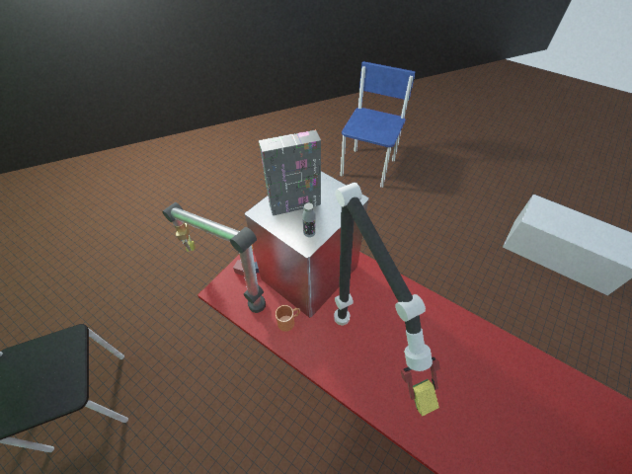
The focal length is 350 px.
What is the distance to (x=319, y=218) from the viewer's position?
130.2 cm

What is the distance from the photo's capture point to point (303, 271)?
128.5 centimetres

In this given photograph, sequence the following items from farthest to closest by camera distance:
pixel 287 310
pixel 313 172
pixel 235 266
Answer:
1. pixel 235 266
2. pixel 287 310
3. pixel 313 172

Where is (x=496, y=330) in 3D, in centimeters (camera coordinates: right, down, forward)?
(80.2, 41.5, 153.9)

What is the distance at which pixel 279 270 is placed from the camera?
144.6 cm

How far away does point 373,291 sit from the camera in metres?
1.660

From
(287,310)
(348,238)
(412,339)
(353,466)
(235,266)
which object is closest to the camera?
(412,339)

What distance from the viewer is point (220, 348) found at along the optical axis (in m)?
2.193

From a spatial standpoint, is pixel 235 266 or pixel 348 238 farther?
pixel 235 266

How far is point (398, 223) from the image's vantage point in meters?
2.811

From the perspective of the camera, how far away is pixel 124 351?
2185mm

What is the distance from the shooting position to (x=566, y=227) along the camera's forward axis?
2373 millimetres

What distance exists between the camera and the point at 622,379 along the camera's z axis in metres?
2.062

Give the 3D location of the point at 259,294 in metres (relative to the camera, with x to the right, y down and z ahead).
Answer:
(-0.248, 0.253, 1.513)

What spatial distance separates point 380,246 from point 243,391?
4.989 feet

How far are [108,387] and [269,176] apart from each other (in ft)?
5.833

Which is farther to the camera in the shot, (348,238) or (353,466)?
(353,466)

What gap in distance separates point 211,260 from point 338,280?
1331mm

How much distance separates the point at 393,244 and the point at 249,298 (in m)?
1.495

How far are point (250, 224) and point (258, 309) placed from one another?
0.439 m

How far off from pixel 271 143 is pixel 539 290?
7.456ft

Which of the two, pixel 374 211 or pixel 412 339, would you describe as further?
pixel 374 211

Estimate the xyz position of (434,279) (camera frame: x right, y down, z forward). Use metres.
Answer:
(0.848, 0.309, 2.488)
